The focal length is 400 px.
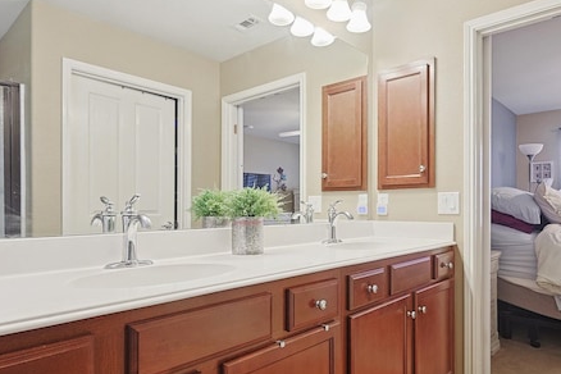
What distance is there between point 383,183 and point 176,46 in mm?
1369

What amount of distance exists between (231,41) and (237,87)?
0.63 feet

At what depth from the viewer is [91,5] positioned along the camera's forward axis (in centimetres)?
139

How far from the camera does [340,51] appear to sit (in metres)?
2.30

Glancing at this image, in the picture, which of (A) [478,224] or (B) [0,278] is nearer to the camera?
(B) [0,278]

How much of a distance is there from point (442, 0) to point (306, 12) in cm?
76

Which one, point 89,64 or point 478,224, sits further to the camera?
point 478,224

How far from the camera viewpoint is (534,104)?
4.88 m

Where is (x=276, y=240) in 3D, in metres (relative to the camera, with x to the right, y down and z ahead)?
(-0.02, 0.25, 1.83)

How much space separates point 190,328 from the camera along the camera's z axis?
891 millimetres

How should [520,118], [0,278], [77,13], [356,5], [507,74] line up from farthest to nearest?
[520,118], [507,74], [356,5], [77,13], [0,278]

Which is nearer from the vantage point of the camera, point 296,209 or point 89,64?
point 89,64

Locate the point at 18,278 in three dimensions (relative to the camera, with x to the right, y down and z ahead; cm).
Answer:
(-68, 24, 110)

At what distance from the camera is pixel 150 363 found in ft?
2.69

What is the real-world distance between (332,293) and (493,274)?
2.00 m

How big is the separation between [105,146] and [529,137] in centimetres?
567

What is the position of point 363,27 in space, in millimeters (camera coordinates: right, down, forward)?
(466, -886, 2236)

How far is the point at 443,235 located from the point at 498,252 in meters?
1.01

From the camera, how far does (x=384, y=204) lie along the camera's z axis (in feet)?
7.78

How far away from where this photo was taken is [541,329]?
3.10 metres

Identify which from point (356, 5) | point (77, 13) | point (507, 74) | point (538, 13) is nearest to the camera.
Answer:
point (77, 13)

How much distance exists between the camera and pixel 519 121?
5447 mm

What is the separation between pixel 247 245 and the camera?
1552 mm
